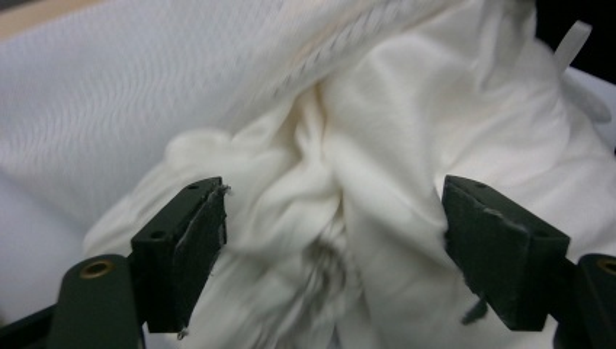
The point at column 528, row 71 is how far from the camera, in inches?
4.9 inches
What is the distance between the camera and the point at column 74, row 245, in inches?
7.9 inches
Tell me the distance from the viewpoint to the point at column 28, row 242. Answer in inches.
7.8 inches
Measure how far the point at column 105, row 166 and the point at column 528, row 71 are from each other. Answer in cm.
25.5 centimetres
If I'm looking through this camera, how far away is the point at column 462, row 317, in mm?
93 millimetres
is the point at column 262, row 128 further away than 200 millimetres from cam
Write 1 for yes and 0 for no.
0
